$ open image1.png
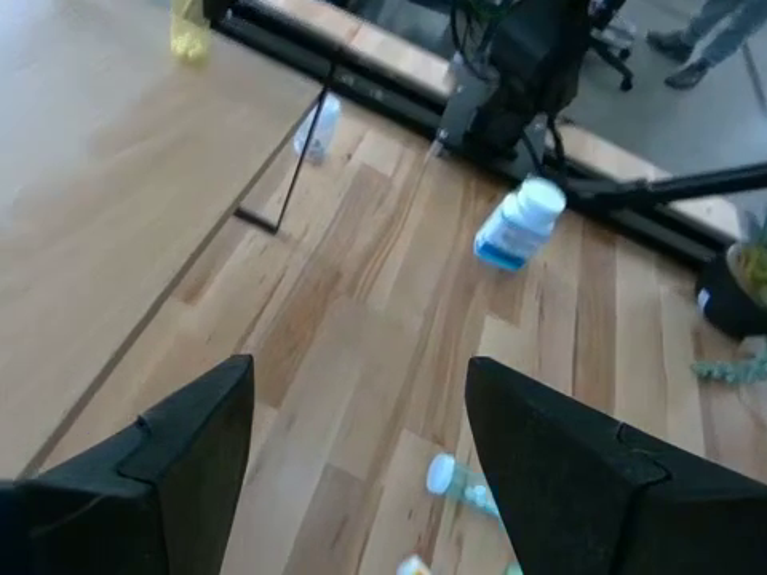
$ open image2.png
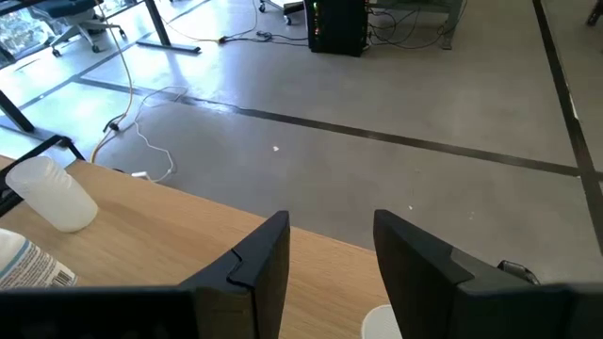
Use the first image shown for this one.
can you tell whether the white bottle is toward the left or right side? right
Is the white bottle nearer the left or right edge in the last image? left
